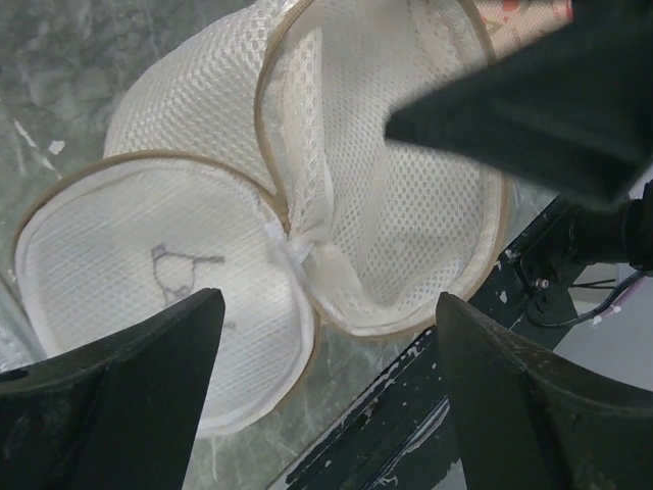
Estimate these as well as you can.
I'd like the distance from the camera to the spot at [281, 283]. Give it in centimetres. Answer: about 21.9 cm
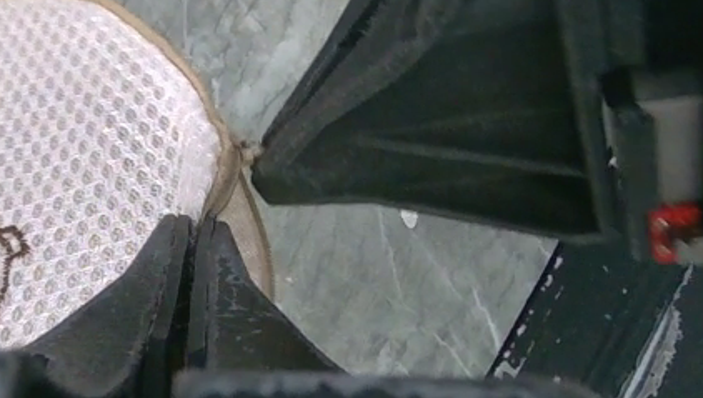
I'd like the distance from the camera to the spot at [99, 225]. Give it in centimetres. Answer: about 16.1 cm
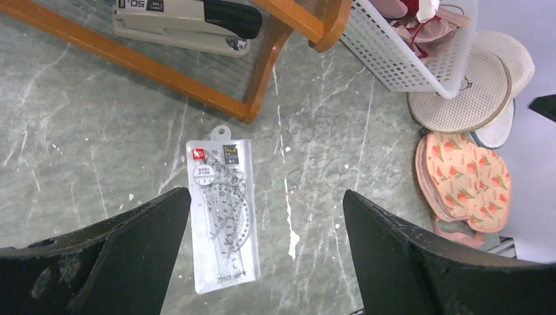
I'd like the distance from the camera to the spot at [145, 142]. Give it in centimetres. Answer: about 30.8 cm
